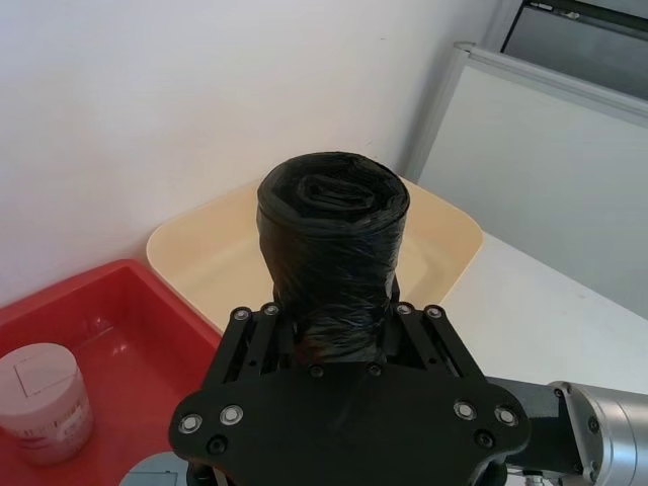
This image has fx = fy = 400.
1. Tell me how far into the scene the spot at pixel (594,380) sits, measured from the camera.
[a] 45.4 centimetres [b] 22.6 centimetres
a
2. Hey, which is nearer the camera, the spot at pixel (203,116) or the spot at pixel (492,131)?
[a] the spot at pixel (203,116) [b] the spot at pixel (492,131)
a
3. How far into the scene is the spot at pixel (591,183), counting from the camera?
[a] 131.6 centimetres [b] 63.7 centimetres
b
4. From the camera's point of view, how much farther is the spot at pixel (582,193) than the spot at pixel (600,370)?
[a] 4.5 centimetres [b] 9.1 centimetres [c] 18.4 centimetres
c
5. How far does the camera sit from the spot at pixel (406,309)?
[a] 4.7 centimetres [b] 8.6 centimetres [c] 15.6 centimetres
c
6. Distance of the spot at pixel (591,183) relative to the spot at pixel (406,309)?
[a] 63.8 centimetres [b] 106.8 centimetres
a
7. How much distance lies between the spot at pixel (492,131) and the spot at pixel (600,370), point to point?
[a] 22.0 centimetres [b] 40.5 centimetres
b
